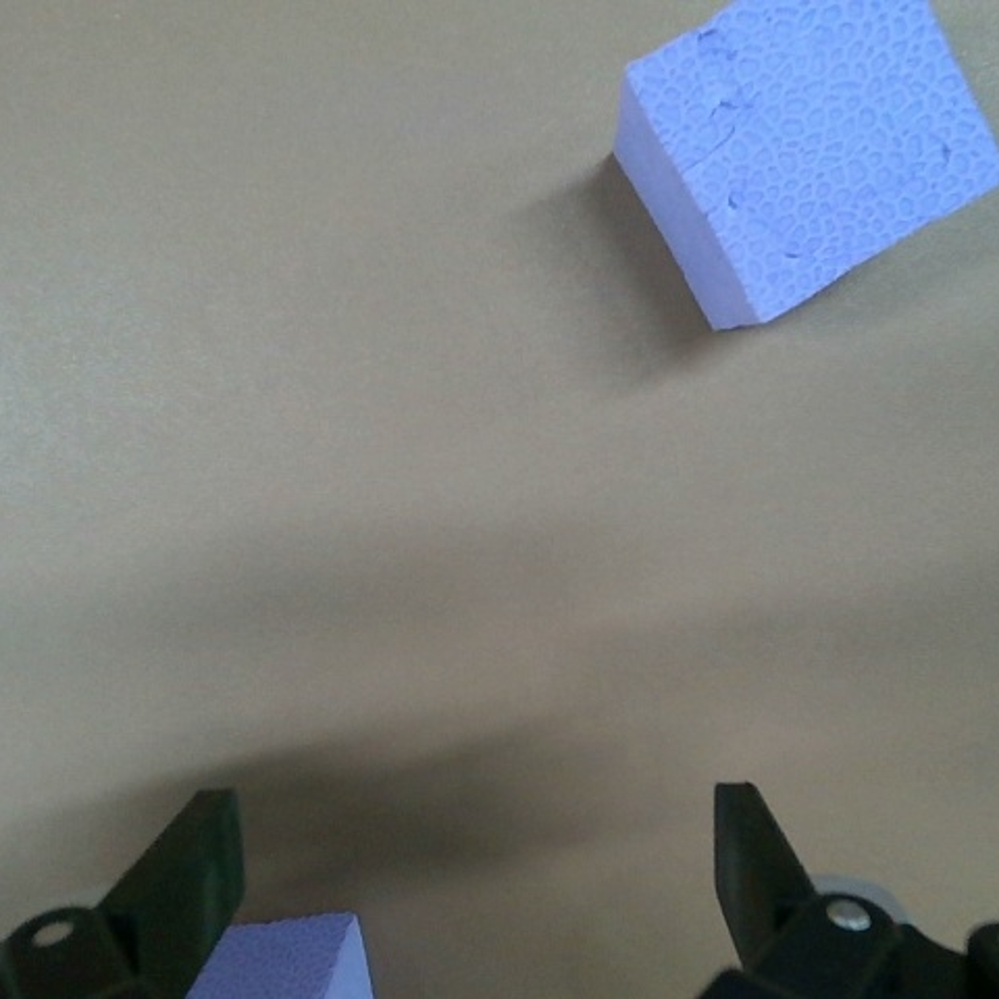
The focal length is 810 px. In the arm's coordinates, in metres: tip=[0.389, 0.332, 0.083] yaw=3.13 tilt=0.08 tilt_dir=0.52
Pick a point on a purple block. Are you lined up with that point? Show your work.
Purple block: at (294, 958)
Where the gripper would land: (515, 654)
Offset right in the image ≈ -0.069 m
Offset up in the image ≈ -0.095 m
Image right, in the arm's axes = (cos(yaw), sin(yaw)) = (cos(3.13), sin(3.13)) = (-1.000, 0.012)
Image up, in the arm's axes = (-sin(yaw), cos(yaw)) = (-0.012, -1.000)
Move = offset right · image right + offset up · image up = -0.069 · (-1.000, 0.012) + (-0.095) · (-0.012, -1.000) = (0.070, 0.094) m
Goal = tip + move = (0.389, 0.332) + (0.070, 0.094) = (0.459, 0.426) m
Distance to move = √(0.070² + 0.094²) = 0.117 m
Lined up (within 0.02 m)? 0.117 ≥ 0.02, so no
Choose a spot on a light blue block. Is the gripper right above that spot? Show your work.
Light blue block: at (800, 134)
Where the gripper would land: (515, 654)
Offset right in the image ≈ 0.063 m
Offset up in the image ≈ 0.131 m
Image right, in the arm's axes = (cos(yaw), sin(yaw)) = (cos(3.13), sin(3.13)) = (-1.000, 0.012)
Image up, in the arm's axes = (-sin(yaw), cos(yaw)) = (-0.012, -1.000)
Move = offset right · image right + offset up · image up = 0.063 · (-1.000, 0.012) + 0.131 · (-0.012, -1.000) = (-0.065, -0.130) m
Goal = tip + move = (0.389, 0.332) + (-0.065, -0.130) = (0.324, 0.202) m
Distance to move = √((-0.065)² + (-0.130)²) = 0.145 m
Lined up (within 0.02 m)? 0.145 ≥ 0.02, so no
